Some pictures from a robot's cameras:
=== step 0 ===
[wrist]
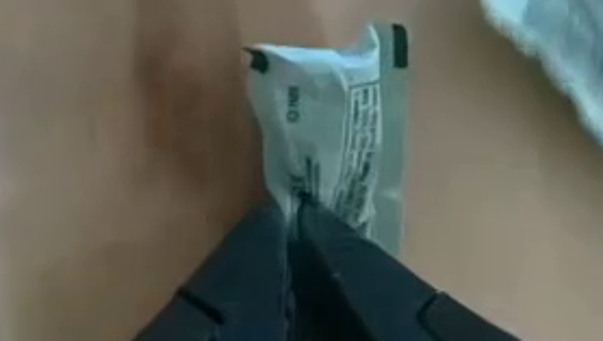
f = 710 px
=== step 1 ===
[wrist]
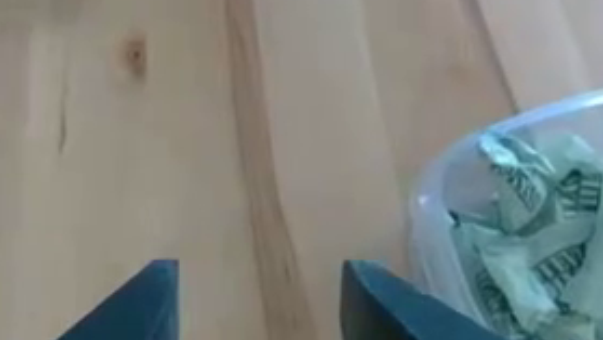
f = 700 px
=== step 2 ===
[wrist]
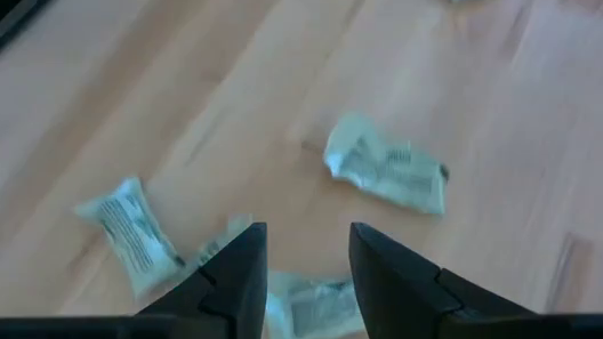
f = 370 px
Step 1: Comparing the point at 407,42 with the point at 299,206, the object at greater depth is the point at 407,42.
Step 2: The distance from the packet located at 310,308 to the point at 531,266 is 4 in.
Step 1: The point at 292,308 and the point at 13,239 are 4 in apart.
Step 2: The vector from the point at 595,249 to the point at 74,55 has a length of 11 in.
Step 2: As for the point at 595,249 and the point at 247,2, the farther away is the point at 247,2.
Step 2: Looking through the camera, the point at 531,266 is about 6 in away.
